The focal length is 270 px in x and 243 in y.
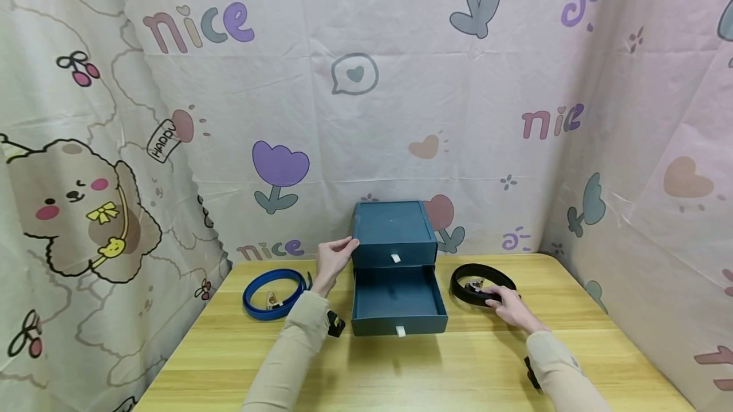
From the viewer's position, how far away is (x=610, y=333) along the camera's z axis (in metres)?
0.583

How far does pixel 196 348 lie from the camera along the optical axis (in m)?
0.586

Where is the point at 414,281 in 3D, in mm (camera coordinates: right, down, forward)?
(99, 207, 644)

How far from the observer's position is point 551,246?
0.890 metres

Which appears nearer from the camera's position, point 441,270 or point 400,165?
point 400,165

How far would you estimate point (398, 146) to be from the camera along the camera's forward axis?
26.69 inches

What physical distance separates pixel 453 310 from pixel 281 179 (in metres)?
0.579

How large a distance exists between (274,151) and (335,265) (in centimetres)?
36.7

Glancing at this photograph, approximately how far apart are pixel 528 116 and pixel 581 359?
0.592m

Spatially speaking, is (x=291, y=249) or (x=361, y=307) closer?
(x=361, y=307)

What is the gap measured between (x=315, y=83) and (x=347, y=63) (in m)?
0.084

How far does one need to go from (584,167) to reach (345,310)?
0.758 metres

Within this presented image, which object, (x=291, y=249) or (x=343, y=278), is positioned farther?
(x=291, y=249)

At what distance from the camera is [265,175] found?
0.694 m

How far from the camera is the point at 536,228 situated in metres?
0.811

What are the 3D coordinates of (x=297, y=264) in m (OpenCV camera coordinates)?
(-0.231, 0.201, 0.801)

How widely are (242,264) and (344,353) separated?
0.470 m

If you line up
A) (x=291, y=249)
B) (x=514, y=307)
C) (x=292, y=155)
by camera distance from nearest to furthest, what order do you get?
(x=514, y=307)
(x=292, y=155)
(x=291, y=249)

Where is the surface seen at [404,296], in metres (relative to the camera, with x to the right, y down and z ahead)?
(0.071, 0.233, 0.609)

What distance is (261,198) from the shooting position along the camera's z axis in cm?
72.9

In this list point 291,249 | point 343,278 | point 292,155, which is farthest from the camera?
point 291,249

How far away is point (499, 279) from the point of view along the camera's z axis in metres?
0.697

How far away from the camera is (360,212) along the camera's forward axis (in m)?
0.701
